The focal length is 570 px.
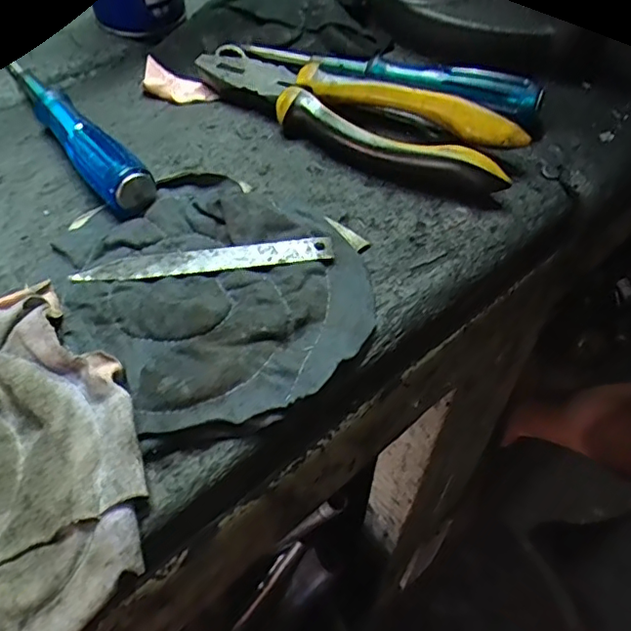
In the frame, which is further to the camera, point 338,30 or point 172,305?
point 338,30

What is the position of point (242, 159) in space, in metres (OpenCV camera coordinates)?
(-0.042, -0.089, 0.328)

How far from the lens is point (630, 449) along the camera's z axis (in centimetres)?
58.0

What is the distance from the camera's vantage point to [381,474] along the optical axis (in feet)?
1.68

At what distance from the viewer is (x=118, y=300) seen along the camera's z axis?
0.26 metres

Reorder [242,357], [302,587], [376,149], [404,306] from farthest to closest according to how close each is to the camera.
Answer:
[302,587], [376,149], [404,306], [242,357]

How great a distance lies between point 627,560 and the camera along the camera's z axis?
52.8 cm

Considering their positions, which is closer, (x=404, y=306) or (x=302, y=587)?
(x=404, y=306)

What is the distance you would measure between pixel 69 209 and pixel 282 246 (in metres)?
0.12

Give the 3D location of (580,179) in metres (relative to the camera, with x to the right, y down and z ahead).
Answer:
(0.146, -0.075, 0.314)

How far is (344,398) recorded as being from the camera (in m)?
0.26

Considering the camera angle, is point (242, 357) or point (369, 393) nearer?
point (242, 357)

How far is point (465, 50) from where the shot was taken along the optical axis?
1.180 ft

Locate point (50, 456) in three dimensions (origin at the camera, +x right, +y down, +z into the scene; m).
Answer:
(-0.096, 0.051, 0.207)

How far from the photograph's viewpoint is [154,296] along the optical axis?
0.26m

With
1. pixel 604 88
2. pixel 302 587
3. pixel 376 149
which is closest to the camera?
pixel 376 149

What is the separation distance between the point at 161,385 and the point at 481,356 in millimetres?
205

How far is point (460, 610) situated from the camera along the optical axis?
3.306 ft

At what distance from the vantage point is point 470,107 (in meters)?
0.30

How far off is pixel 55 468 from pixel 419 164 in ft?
0.73

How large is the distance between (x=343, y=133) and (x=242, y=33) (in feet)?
0.44

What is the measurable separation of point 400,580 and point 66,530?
0.79 metres

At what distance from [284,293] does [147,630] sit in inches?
6.08
